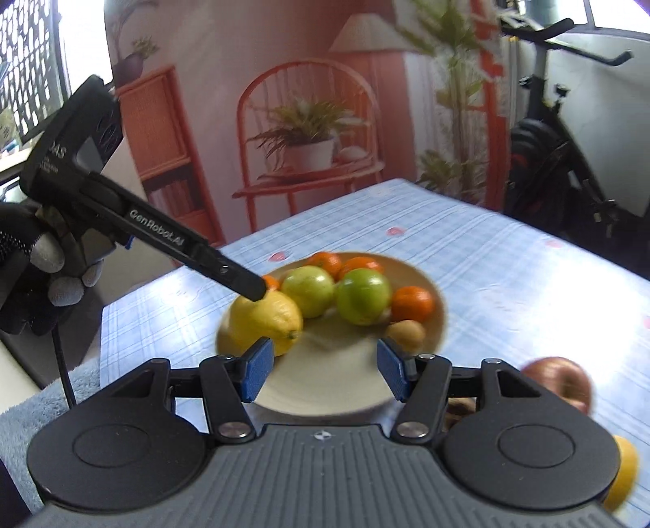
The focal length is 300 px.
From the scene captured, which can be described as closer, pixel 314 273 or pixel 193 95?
pixel 314 273

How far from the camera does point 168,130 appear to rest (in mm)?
702

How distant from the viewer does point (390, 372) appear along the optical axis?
0.351 ft

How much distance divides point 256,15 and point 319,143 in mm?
418

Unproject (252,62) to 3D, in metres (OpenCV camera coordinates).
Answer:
(-0.179, -0.550, 0.650)

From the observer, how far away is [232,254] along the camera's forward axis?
419 millimetres

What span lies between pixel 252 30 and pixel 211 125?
0.290 meters

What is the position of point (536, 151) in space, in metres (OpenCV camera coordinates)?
(0.742, -0.418, 0.801)

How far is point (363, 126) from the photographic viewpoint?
79.0cm

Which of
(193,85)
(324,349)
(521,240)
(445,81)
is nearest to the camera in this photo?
(324,349)

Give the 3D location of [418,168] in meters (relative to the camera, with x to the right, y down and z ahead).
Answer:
(0.302, -0.322, 0.876)

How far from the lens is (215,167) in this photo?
0.787m

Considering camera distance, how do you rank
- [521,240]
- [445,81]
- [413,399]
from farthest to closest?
[445,81], [521,240], [413,399]

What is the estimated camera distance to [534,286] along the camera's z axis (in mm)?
259

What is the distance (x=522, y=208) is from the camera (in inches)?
38.11

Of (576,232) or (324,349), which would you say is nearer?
(324,349)

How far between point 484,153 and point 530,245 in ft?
2.332

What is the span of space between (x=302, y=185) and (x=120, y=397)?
84.3 cm

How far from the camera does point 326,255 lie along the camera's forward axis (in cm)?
29.4

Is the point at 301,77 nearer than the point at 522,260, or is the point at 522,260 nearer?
the point at 522,260

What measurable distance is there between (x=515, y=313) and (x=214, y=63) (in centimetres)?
84.3

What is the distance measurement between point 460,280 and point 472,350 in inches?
3.75

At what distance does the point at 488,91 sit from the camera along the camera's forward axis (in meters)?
0.750
